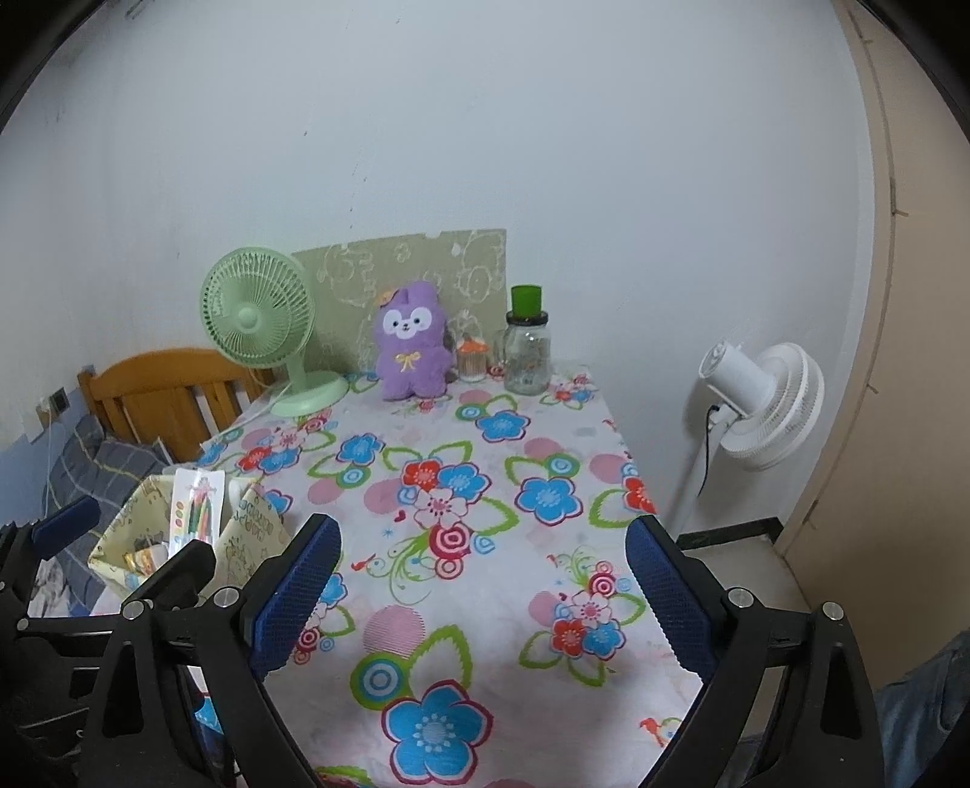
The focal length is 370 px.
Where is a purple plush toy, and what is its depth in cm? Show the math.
Pixel: (409, 327)
Endpoints: (376, 341), (443, 338)
Size in the image = √((443 − 376)² + (341 − 338)²) = 67 px
Actual size ≈ 12.5 cm
Distance = focal length × actual size ÷ size in the image = 370 × 12.5 ÷ 67 = 69.0 cm
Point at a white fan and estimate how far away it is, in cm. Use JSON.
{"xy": [773, 395], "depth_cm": 57.4}
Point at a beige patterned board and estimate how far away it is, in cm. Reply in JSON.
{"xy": [462, 261], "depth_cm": 68.1}
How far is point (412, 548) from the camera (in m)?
0.378
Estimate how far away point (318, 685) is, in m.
0.236
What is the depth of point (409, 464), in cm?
50.5
